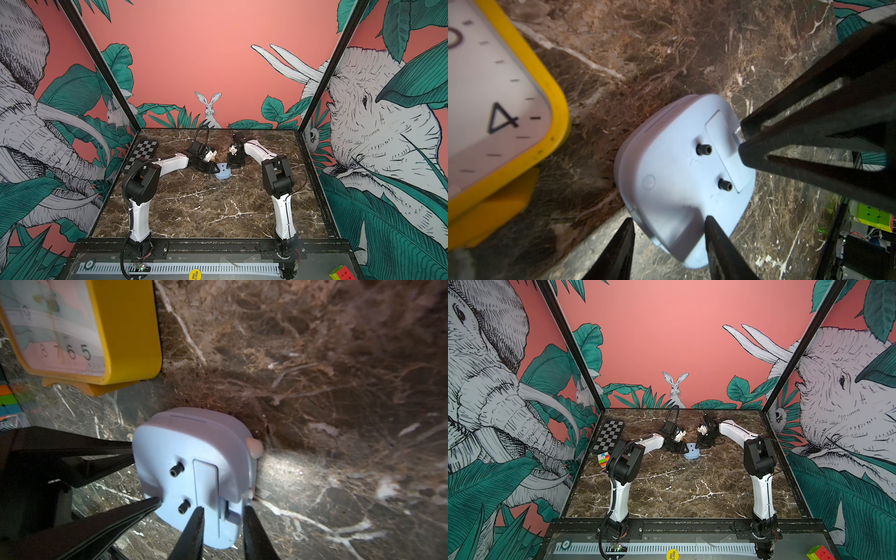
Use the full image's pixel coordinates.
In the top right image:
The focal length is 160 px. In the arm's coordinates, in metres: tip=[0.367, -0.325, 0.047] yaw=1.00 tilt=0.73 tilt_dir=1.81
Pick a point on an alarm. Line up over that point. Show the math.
Alarm: pixel (678, 174)
Going straight down, the gripper lands at: (668, 224)
Offset right in the image ≈ 0.000 m
Offset up in the image ≈ 0.030 m
Image right, in the arm's axes = (cos(yaw), sin(yaw)) = (cos(1.00), sin(1.00)) = (0.540, 0.841)
Image up, in the arm's axes = (-sin(yaw), cos(yaw)) = (-0.841, 0.540)
Move = offset right × image right + offset up × image up = 0.000 × (0.540, 0.841) + 0.030 × (-0.841, 0.540) = (-0.025, 0.016) m
Target = tip + move = (0.367, -0.325) + (-0.025, 0.016) = (0.342, -0.309) m
Distance to move = √((-0.025)² + 0.016²) = 0.030 m
Lined up to begin with (within 0.02 m)? 0.030 ≥ 0.02, so no
